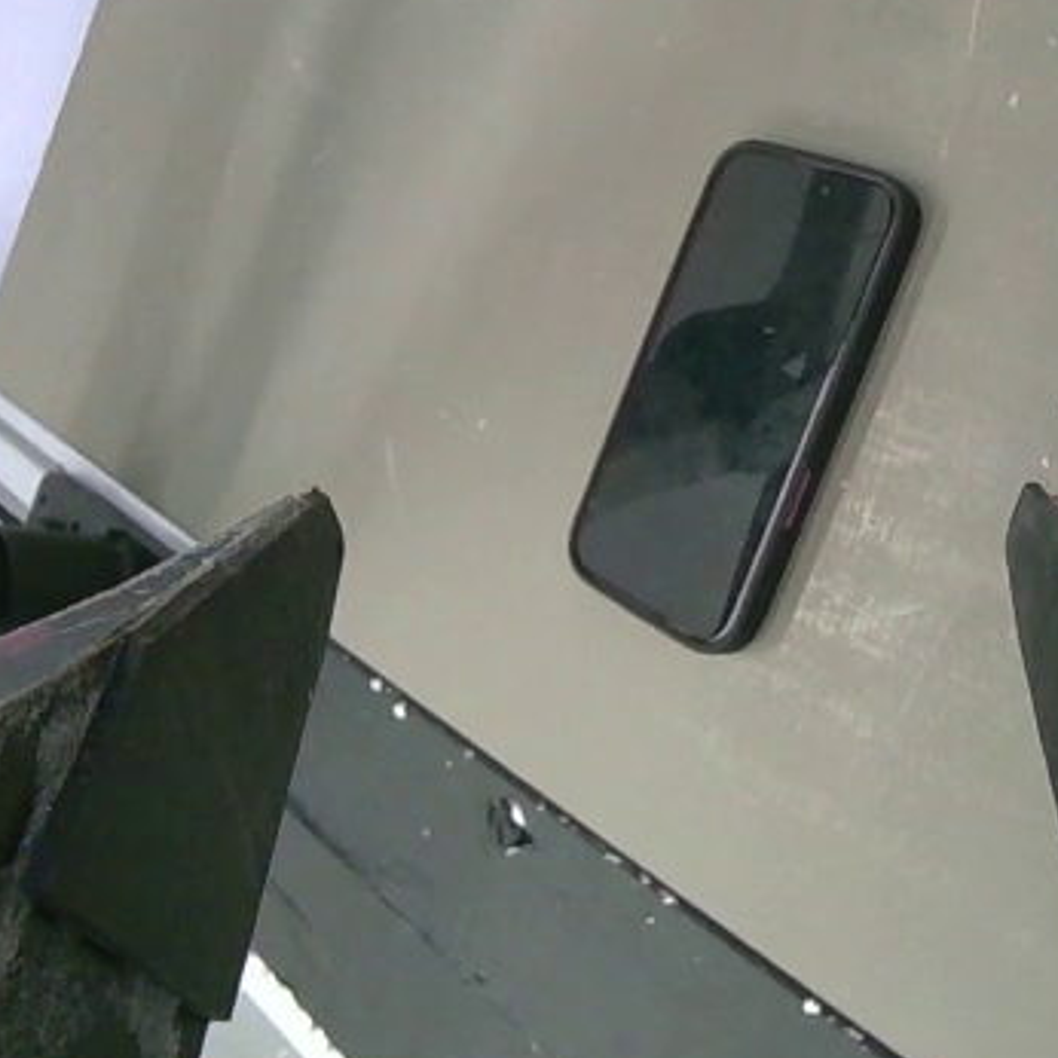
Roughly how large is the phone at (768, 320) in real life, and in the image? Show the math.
Physical span ≈ 14.9 cm
Edges: (649, 619), (833, 159)
Span in the image = √((833 - 649)² + (619 - 159)²) = 495 px
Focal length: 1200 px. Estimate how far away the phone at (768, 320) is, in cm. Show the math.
Depth = focal length × physical span / span in the image = 1200 × 14.9 / 495 = 36.1 cm
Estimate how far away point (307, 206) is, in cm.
53.7
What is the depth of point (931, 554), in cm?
32.8
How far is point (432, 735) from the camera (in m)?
0.421
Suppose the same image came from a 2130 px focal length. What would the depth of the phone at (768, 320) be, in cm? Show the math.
Depth = focal length × physical span / span in the image = 2130 × 14.9 / 495 = 64.1 cm
